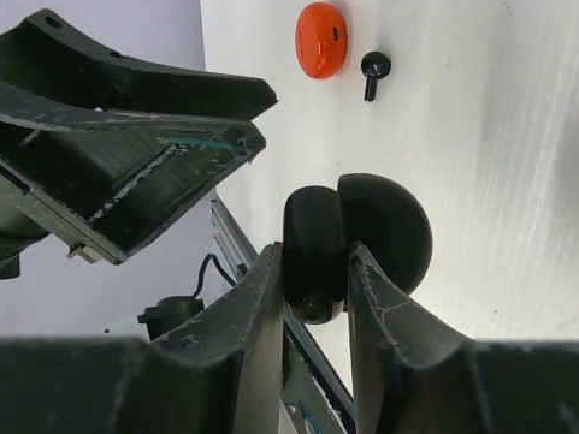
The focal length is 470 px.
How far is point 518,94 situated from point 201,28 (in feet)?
2.203

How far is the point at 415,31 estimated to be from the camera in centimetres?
22.6

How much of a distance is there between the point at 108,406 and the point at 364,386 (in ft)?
0.259

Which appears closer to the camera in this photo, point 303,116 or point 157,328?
point 303,116

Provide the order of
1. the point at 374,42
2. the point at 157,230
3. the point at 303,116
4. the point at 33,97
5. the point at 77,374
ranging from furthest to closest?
the point at 303,116 → the point at 374,42 → the point at 157,230 → the point at 33,97 → the point at 77,374

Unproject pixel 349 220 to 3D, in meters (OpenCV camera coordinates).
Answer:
(0.019, 0.001, 0.148)

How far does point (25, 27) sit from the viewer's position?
8.66 inches

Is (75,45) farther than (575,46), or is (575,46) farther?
(75,45)

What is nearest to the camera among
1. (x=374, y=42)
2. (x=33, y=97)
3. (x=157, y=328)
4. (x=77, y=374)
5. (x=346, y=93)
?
(x=77, y=374)

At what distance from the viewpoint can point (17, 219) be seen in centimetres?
22.6

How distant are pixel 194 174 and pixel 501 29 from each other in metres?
0.137

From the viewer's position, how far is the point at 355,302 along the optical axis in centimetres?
11.9

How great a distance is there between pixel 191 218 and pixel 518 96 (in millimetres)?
767

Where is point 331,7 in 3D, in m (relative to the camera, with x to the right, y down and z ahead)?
(0.027, -0.134, 0.293)

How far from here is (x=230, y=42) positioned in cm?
56.6

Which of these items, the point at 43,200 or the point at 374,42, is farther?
the point at 374,42

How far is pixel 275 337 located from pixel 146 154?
0.379 feet

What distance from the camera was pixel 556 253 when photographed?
0.554 ft

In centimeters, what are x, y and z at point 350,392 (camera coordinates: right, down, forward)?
(5.1, 14.5, 38.9)

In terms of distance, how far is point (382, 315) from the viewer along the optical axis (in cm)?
8.9

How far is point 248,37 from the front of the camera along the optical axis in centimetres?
49.3

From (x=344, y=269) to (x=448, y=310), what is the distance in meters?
0.129

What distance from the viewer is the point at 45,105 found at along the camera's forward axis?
0.185m
